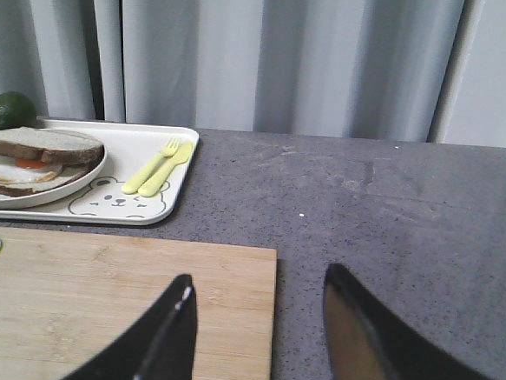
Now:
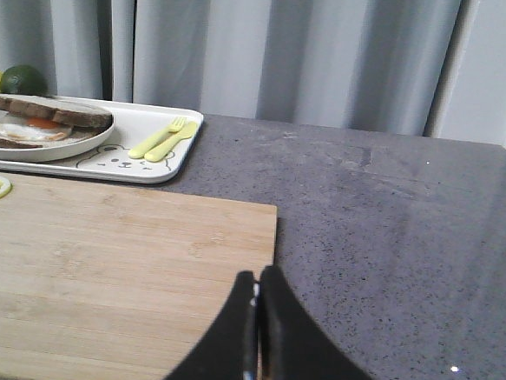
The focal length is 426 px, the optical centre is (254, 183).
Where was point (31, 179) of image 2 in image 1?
[21, 232]
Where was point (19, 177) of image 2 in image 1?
[9, 231]
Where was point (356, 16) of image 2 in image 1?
[353, 22]
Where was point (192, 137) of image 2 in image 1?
[187, 162]
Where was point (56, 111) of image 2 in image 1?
[44, 152]
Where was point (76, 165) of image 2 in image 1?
[68, 207]
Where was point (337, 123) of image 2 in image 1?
[337, 132]
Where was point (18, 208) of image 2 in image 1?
[8, 271]
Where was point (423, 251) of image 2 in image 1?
[430, 293]
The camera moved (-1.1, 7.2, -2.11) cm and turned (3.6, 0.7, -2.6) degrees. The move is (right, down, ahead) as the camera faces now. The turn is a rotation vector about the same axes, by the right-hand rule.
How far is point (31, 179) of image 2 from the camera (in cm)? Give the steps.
Same point in image 1: (21, 232)
Lens distortion: small
Without the rotation = (21, 232) rotated by (-3.6, -0.7, 2.6) degrees = (10, 249)
Parallax in y = 249 - 179 = 70 px
Pixels from centre = 249 - 183 = 66 px
Depth = (focal length · move down - pixels from centre · move ahead) / parallax = (426 · 7.2 - 66 · (-2.11)) / 70 = (3067.2 - (-139.26)) / 70 = 3206.46 / 70 = 45.8 cm
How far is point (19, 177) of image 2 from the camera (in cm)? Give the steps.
Same point in image 1: (9, 231)
Lens distortion: small
Without the rotation = (9, 231) rotated by (-3.6, -0.7, 2.6) degrees = (-3, 247)
Parallax in y = 247 - 177 = 70 px
Pixels from centre = 247 - 183 = 64 px
Depth = (focal length · move down - pixels from centre · move ahead) / parallax = (426 · 7.2 - 64 · (-2.11)) / 70 = (3067.2 - (-135.04)) / 70 = 3202.24 / 70 = 45.7 cm
